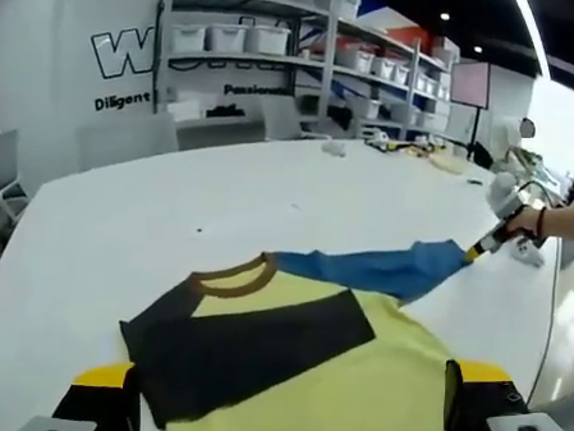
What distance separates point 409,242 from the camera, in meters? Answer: Depth: 0.526 m.
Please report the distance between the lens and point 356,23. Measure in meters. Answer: Its depth is about 2.287 m.
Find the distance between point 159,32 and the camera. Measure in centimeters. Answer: Estimated at 187.2 cm.
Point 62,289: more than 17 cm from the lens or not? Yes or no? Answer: yes
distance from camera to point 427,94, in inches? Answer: Close to 134.3 in.
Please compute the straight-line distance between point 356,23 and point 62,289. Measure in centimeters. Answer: It comes to 312.5 cm.
